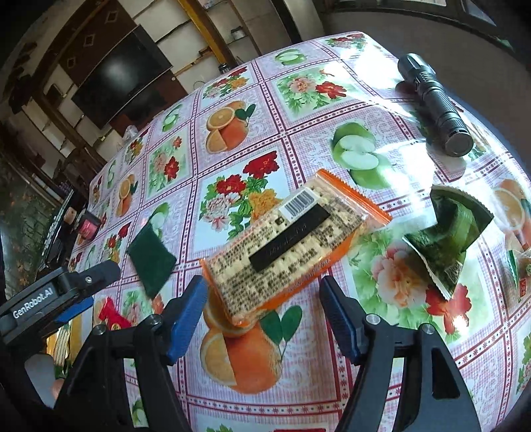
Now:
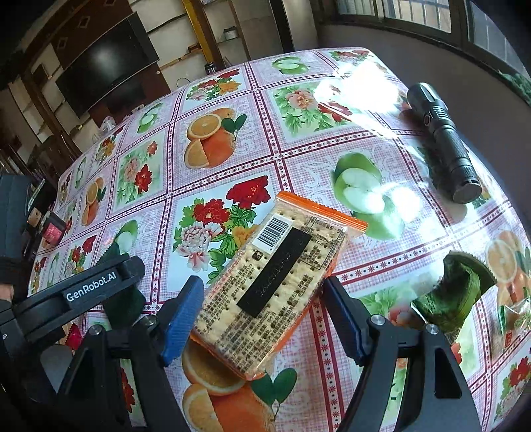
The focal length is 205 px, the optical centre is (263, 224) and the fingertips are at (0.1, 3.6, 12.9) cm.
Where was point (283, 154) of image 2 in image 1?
[288, 131]
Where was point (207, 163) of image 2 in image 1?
[225, 148]
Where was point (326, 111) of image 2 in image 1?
[323, 92]
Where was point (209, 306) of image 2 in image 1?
[227, 253]
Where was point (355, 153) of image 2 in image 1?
[350, 122]
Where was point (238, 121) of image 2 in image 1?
[249, 110]
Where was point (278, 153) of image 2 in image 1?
[284, 131]
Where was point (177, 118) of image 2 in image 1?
[197, 114]
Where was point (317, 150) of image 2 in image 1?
[317, 124]
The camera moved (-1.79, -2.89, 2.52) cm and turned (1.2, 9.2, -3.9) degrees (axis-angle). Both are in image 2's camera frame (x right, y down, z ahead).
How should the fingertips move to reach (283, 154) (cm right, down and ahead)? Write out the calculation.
In image 1: (288, 131)
Lens distortion: too large to triangulate
Depth by eye ≈ 18.0 cm
Right of the camera ≈ 1.9 cm
Down from the camera ≈ -6.5 cm
From the fingertips = (right, down, depth) - fingertips = (1.9, -6.5, 18.0) - (0.1, 3.6, 12.9) = (1.8, -10.1, 5.1) cm
Would the fingertips close on that exact spot? no
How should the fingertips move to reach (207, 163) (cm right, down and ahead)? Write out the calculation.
In image 1: (225, 148)
Lens distortion: too large to triangulate
Depth by eye ≈ 19.8 cm
Right of the camera ≈ -5.7 cm
Down from the camera ≈ -6.2 cm
From the fingertips = (right, down, depth) - fingertips = (-5.7, -6.2, 19.8) - (0.1, 3.6, 12.9) = (-5.8, -9.8, 6.9) cm
Would the fingertips close on that exact spot? no
